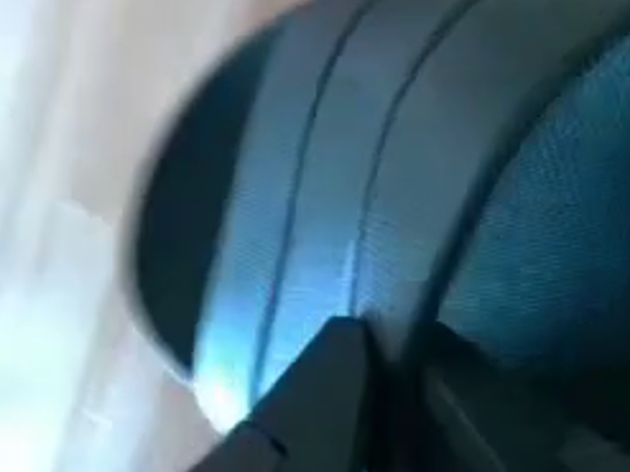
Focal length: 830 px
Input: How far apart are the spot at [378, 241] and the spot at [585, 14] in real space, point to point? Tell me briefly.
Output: Roughly 0.036 metres.
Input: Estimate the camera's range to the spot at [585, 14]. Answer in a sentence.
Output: The spot at [585, 14] sits about 0.095 metres away.
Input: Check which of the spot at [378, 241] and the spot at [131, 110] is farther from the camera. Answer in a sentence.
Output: It would be the spot at [131, 110].
